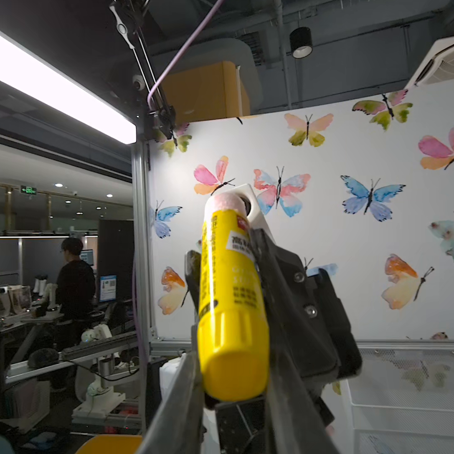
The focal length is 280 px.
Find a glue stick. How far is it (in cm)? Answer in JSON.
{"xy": [232, 324], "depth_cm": 8.8}
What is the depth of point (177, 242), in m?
0.749
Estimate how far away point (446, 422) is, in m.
0.444
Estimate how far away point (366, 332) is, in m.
0.645
